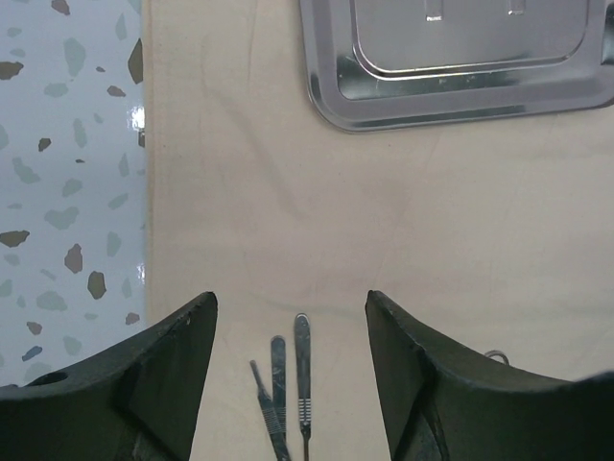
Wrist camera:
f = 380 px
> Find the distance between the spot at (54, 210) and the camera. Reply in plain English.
The spot at (54, 210) is at a depth of 25.0 cm.
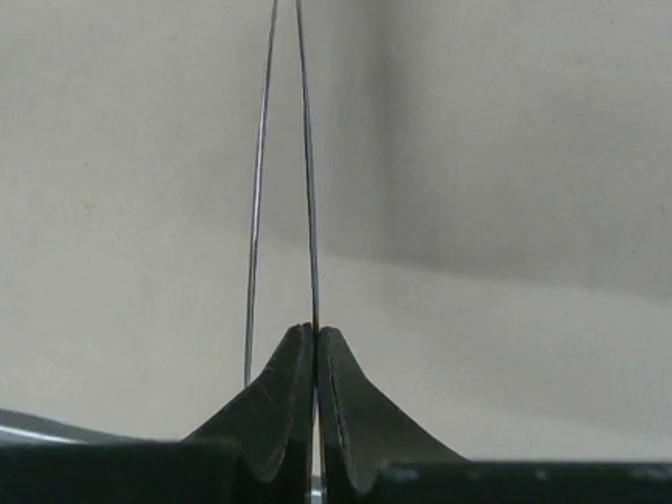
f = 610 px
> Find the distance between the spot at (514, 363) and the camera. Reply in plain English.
The spot at (514, 363) is at a depth of 18.2 cm.
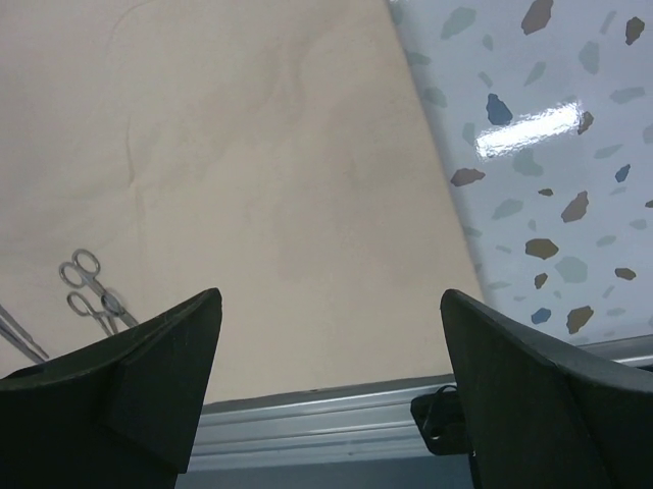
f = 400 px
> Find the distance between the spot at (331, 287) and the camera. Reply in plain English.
The spot at (331, 287) is at a depth of 32.6 cm.
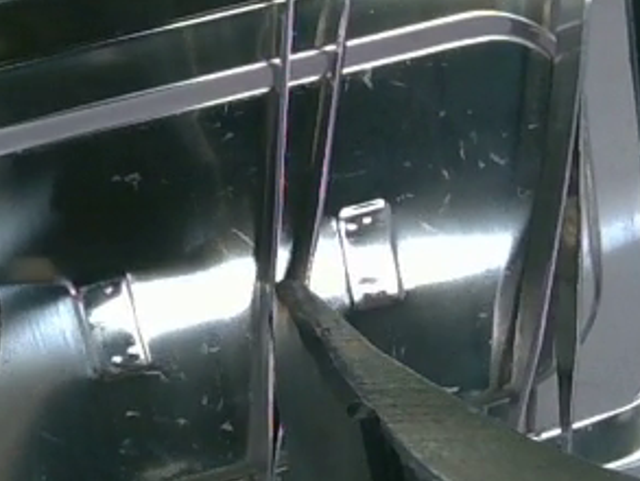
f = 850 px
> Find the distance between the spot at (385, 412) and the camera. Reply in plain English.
The spot at (385, 412) is at a depth of 9.3 cm.
